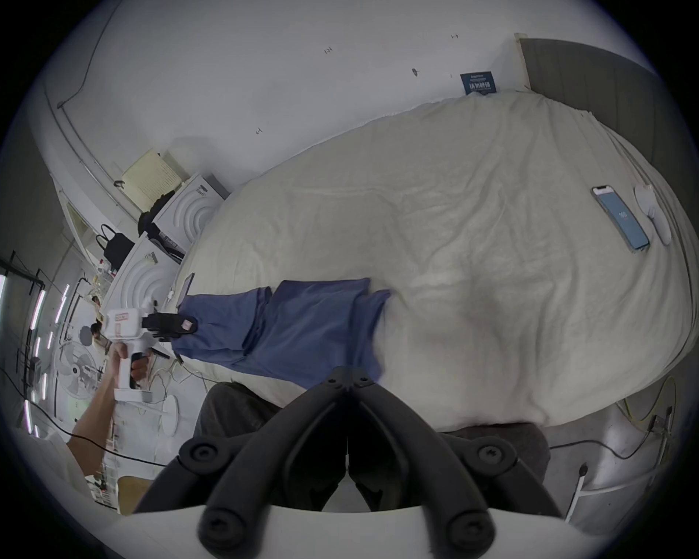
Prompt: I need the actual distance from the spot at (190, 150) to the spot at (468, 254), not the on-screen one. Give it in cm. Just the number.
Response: 196.7

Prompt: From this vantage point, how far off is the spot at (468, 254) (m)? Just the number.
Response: 0.251

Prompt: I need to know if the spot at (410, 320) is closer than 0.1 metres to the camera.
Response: no

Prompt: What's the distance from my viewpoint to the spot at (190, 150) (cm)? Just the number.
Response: 114.3

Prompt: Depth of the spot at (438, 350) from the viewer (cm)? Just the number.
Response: 21.4

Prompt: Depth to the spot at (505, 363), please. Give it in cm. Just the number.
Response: 16.8

